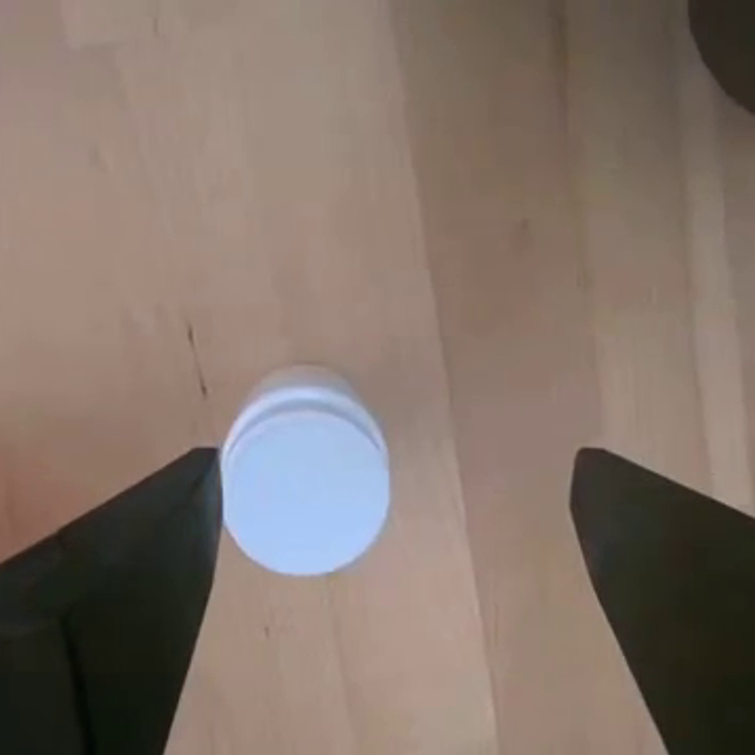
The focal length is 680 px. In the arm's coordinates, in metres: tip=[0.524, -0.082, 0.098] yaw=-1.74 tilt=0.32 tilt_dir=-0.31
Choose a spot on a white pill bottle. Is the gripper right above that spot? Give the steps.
White pill bottle: pixel (305, 499)
Where the gripper would land: (368, 465)
Gap right in the picture ≈ -0.012 m
Gap up in the picture ≈ -0.007 m
Picture right, in the arm's axes = (cos(yaw), sin(yaw)) = (cos(-1.74), sin(-1.74)) = (-0.168, -0.986)
Picture up, in the arm's axes = (-sin(yaw), cos(yaw)) = (0.986, -0.168)
Move = gap right × picture right + gap up × picture up = -0.012 × (-0.168, -0.986) + (-0.007) × (0.986, -0.168) = (-0.005, 0.013) m
Goal = tip + move = (0.524, -0.082) + (-0.005, 0.013) = (0.519, -0.069) m
Distance to move = √((-0.005)² + 0.013²) = 0.014 m
Lined up (within 0.02 m)? 0.014 < 0.02, so yes
